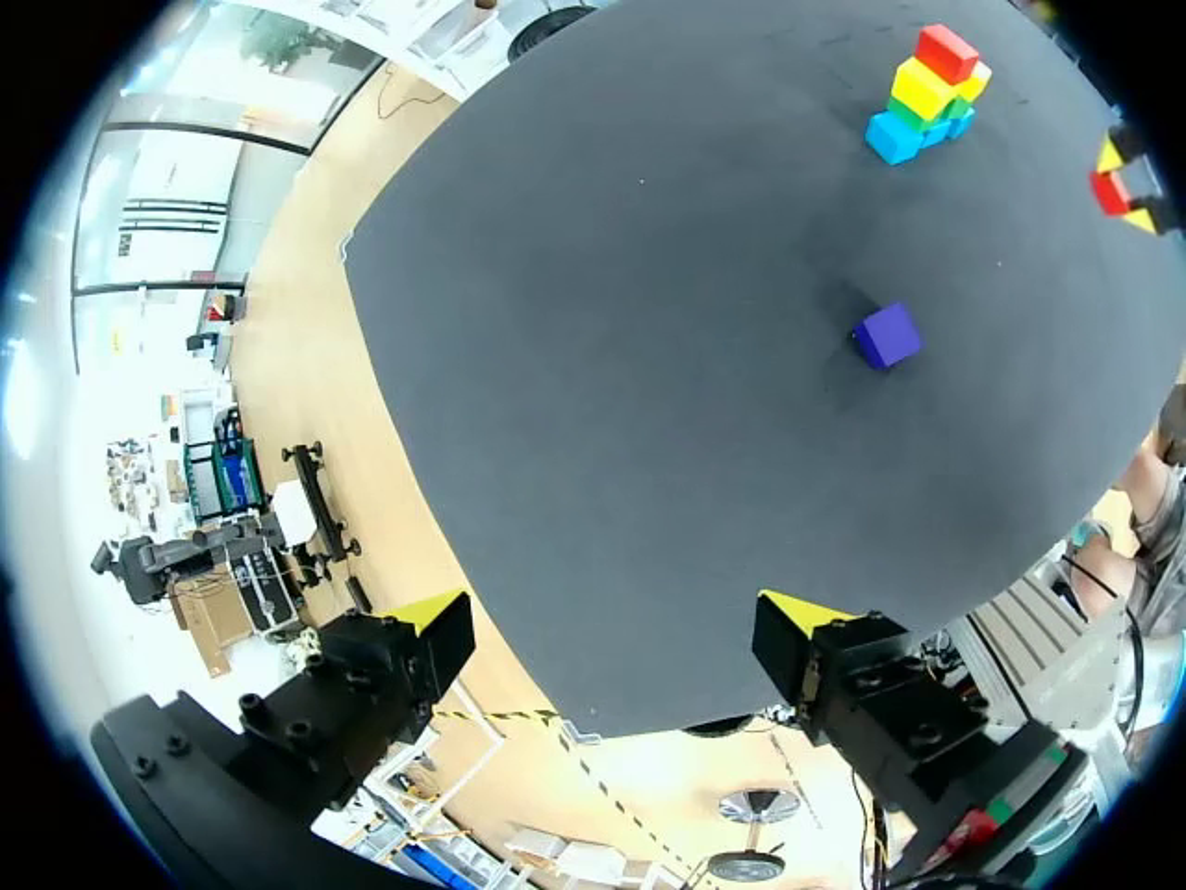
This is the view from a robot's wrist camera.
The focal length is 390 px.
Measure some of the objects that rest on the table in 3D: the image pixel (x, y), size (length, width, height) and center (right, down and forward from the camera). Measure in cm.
1. purple cube: [888, 336], [3.9, 3.0, 3.0], [17.3, -6.5, 18.0] cm

